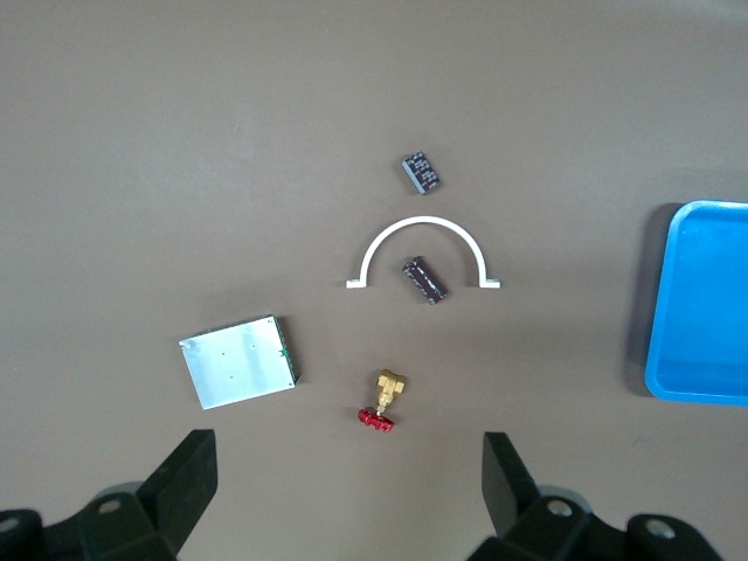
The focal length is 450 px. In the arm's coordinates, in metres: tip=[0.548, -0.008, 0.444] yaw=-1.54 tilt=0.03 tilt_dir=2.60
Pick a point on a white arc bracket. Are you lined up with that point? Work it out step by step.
White arc bracket: at (357, 283)
Going straight down, the gripper lands at: (375, 294)
Offset right in the image ≈ -0.022 m
Offset up in the image ≈ 0.019 m
Image right, in the arm's axes = (cos(yaw), sin(yaw)) = (cos(-1.54), sin(-1.54)) = (0.031, -1.000)
Image up, in the arm's axes = (-sin(yaw), cos(yaw)) = (1.000, 0.031)
Move = offset right × image right + offset up × image up = -0.022 × (0.031, -1.000) + 0.019 × (1.000, 0.031) = (0.018, 0.023) m
New position = tip + move = (0.548, -0.008) + (0.018, 0.023) = (0.566, 0.015) m
Length of the move = √(0.018² + 0.023²) = 0.029 m
Lined up (within 0.02 m)? 0.029 ≥ 0.02, so no
